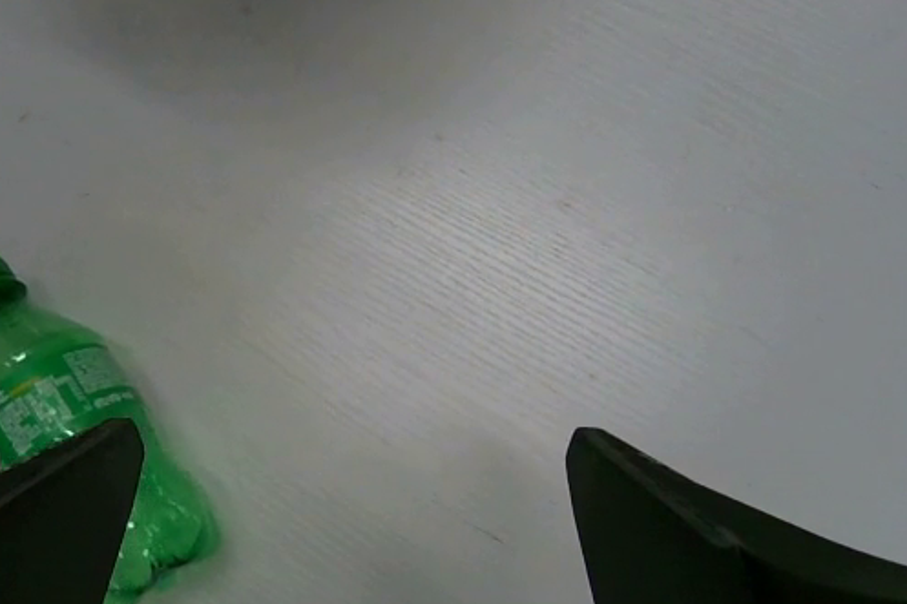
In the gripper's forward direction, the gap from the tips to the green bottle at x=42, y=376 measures nine centimetres.
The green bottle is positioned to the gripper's left.
